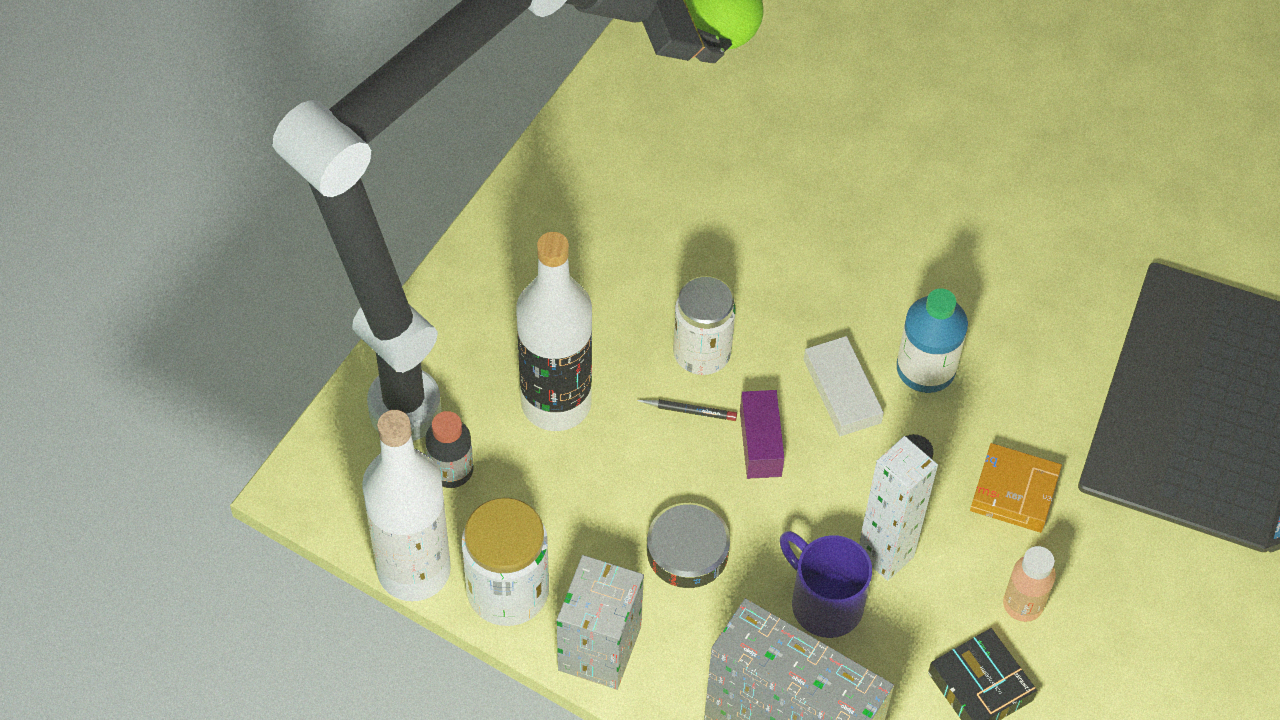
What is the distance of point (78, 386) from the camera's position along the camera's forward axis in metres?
3.396

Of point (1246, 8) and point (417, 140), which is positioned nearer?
point (1246, 8)

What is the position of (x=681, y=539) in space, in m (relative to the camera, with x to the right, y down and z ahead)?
(0.042, 0.183, 2.495)

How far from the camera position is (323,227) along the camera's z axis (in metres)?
3.540

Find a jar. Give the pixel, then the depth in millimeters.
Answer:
(506, 561), 2370 millimeters

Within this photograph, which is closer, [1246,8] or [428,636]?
[1246,8]

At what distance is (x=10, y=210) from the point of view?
3545mm

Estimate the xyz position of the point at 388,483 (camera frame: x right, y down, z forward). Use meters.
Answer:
(-0.238, 0.117, 2.310)

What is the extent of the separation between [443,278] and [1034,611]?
2.425 ft

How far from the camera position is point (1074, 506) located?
2.562m

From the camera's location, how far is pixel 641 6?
2.413 meters

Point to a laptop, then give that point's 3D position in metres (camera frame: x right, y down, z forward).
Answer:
(1195, 411), at (0.593, 0.055, 2.610)

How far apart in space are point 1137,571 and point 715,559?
0.439 meters

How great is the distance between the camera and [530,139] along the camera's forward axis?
2.792 m

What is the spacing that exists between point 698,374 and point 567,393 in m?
0.169

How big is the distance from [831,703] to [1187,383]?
25.64 inches

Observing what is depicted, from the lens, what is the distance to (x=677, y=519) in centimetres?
250.6

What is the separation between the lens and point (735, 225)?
2736mm
